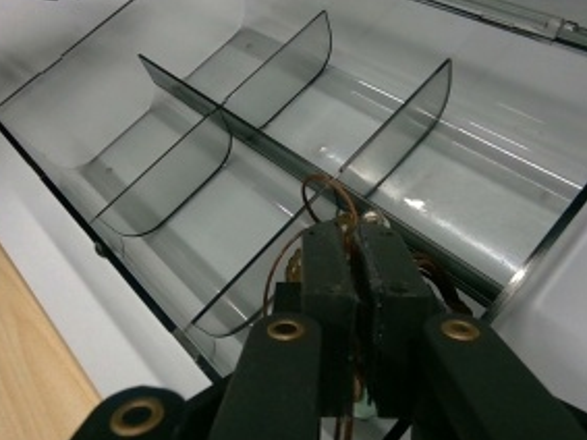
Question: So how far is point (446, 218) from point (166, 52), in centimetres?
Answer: About 16.9 cm.

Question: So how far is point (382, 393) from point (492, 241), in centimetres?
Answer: About 8.7 cm.

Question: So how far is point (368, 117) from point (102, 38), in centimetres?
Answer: About 11.1 cm.

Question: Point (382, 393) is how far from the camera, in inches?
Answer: About 2.8 in.

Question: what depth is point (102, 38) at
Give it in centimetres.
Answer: About 18.5 cm.

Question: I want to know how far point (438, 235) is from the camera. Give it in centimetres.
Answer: About 14.6 cm.

